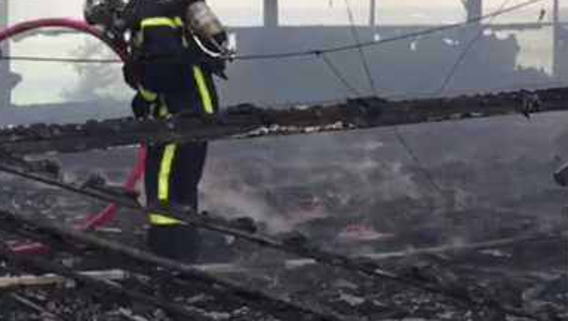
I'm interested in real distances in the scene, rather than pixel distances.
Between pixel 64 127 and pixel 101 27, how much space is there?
459 cm

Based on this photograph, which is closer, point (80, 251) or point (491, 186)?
point (80, 251)

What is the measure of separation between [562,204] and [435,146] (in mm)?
5332

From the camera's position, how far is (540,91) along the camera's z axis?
249 centimetres

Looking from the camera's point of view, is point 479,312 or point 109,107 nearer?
point 479,312

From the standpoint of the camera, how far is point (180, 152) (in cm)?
587

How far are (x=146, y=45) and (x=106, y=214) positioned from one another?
1.32 m

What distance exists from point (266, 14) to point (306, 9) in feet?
22.8

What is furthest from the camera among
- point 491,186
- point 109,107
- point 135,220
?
point 109,107

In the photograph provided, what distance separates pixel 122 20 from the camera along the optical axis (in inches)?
228

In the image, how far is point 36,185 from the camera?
9.98 m

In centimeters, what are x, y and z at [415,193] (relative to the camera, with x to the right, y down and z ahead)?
(143, 36, 992)

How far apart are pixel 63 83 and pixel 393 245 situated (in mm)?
19132

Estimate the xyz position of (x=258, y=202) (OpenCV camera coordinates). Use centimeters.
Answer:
(-26, 43, 931)

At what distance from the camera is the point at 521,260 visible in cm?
675

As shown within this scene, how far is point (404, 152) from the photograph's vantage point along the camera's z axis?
13745 mm

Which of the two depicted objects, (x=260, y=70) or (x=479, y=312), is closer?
(x=479, y=312)

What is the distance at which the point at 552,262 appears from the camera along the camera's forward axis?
6.74 meters

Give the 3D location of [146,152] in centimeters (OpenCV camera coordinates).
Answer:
(-93, -6, 606)

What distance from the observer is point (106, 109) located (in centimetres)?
2281

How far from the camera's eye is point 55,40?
82.4 ft

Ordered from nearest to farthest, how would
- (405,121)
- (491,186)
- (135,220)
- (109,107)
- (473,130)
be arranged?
(405,121), (135,220), (491,186), (473,130), (109,107)

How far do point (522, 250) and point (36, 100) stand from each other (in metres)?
21.5
